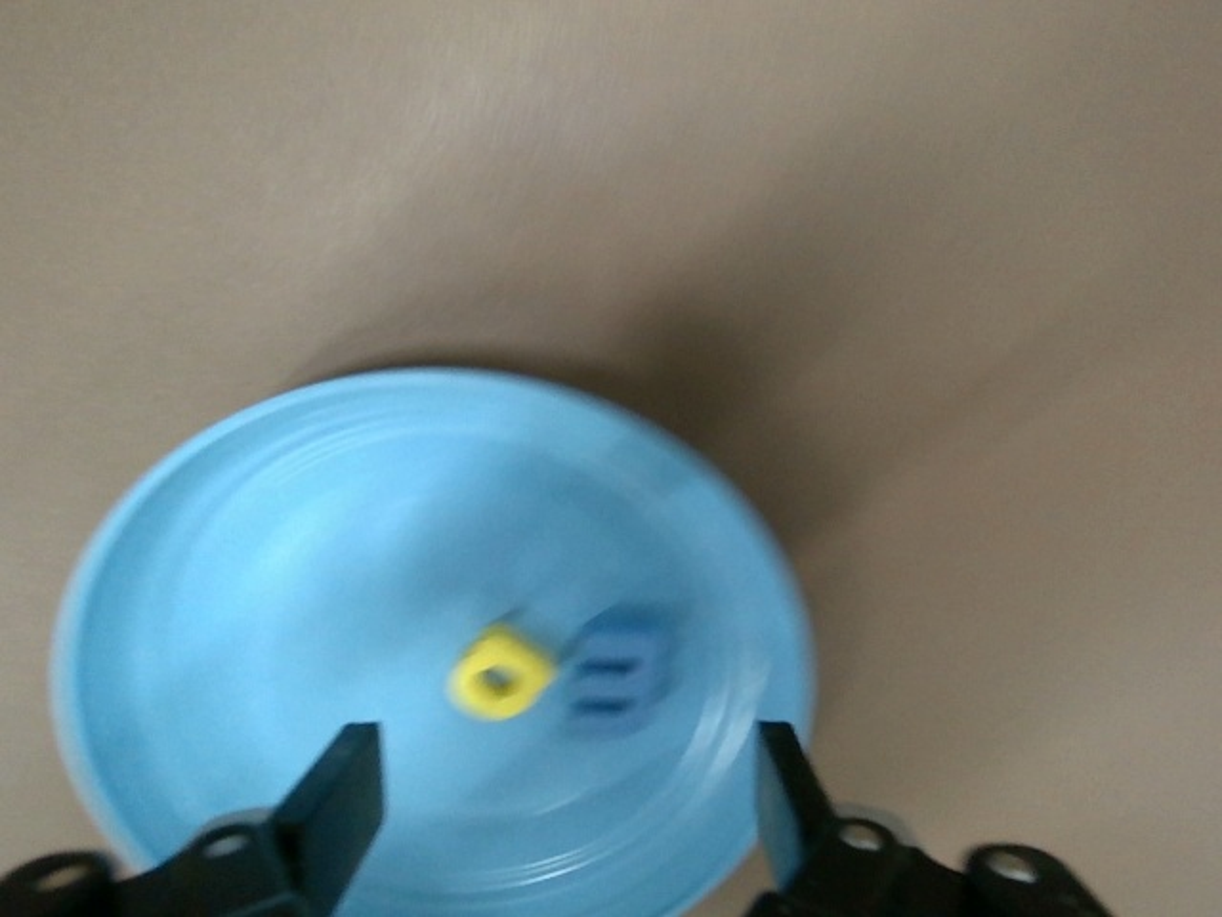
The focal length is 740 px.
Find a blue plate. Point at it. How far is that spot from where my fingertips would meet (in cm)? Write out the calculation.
Where the fingertips would meet: pixel (570, 746), depth ≈ 16.4 cm
Blue plate: pixel (294, 581), depth ≈ 20.4 cm
Ahead = object depth - fingertip depth = 20.4 - 16.4 = 4.0 cm
Right of the fingertips ≈ -7.9 cm
Down from the fingertips ≈ -3.1 cm
Distance = sqrt(ahead^2 + right^2 + down^2) = sqrt(4.0^2 + (-7.9)^2 + (-3.1)^2) = 9.4 cm
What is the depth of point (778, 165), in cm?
18.3
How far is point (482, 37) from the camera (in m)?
0.169
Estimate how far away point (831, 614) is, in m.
0.226
